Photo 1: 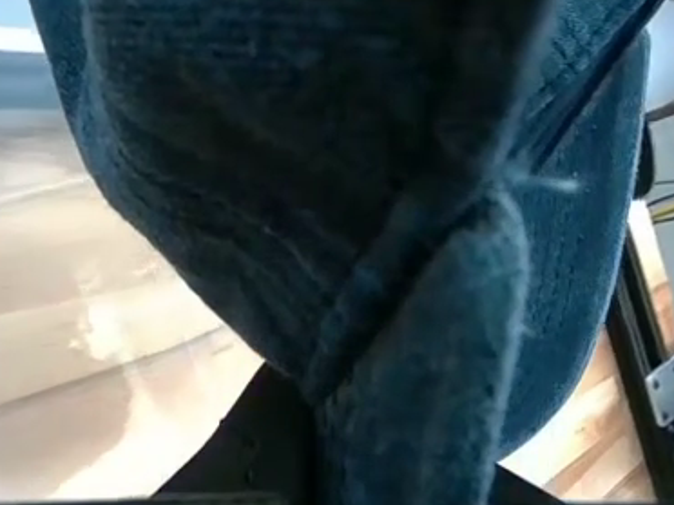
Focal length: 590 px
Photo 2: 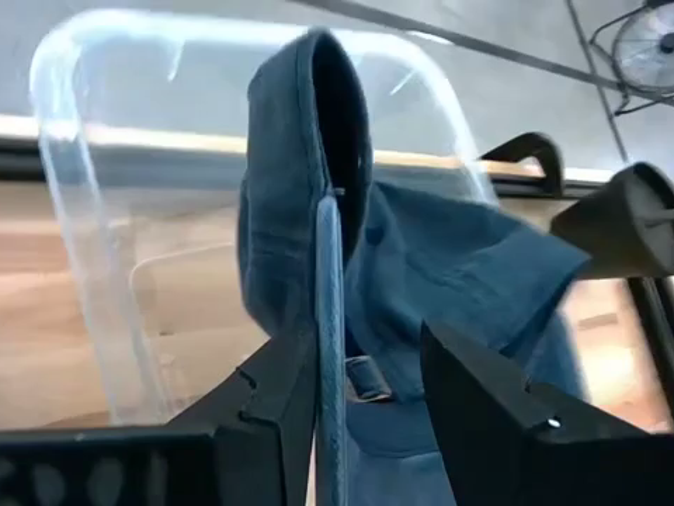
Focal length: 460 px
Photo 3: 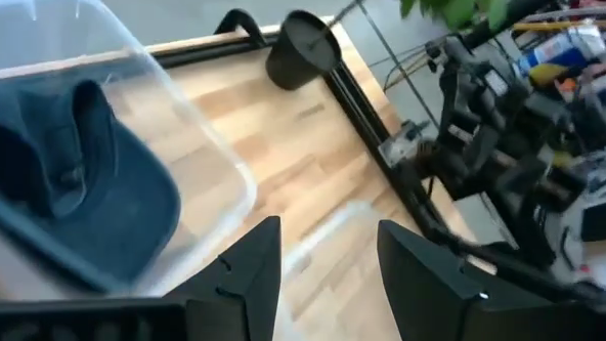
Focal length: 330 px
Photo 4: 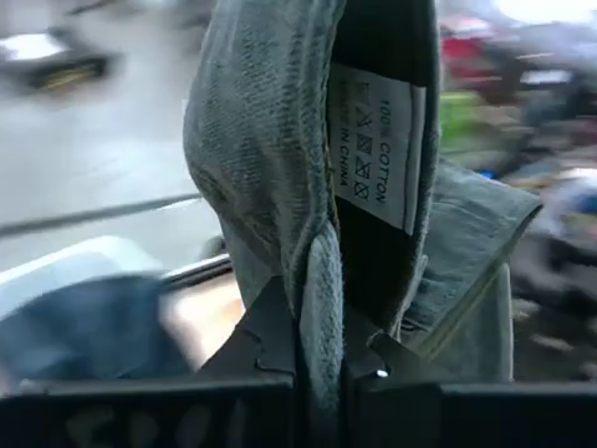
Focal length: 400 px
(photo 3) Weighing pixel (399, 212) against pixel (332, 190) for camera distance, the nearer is pixel (332, 190).
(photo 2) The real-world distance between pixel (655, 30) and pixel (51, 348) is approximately three hundred fifty-one centimetres.
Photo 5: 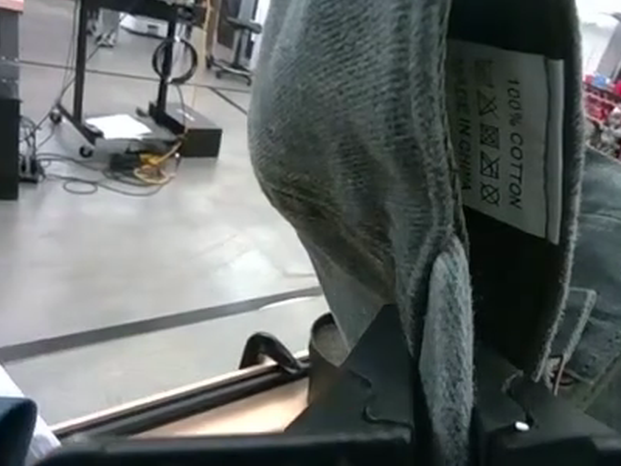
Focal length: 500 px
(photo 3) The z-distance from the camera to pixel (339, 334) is forty-nine centimetres.
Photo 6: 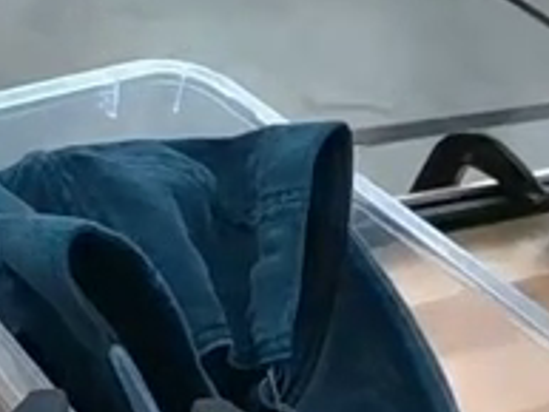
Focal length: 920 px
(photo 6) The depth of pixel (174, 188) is thirty-seven centimetres.
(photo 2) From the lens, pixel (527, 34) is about two hundred fifty-four centimetres away.
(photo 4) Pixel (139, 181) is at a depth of two hundred thirty-eight centimetres.
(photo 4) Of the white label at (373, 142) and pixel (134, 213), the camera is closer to the white label at (373, 142).
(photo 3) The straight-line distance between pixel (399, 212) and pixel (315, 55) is thirty-six centimetres.
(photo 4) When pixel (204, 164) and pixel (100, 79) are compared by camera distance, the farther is pixel (100, 79).
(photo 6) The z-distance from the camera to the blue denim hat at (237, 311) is thirty-six centimetres.
